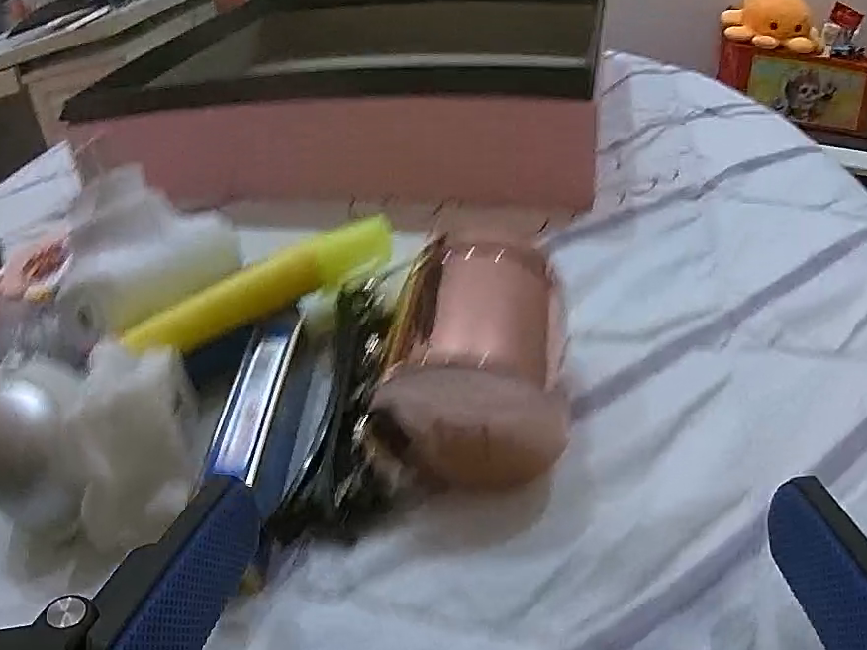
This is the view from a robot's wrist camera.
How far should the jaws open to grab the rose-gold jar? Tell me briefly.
Maybe 39 mm.

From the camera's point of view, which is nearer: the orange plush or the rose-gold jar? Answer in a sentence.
The rose-gold jar is closer to the camera.

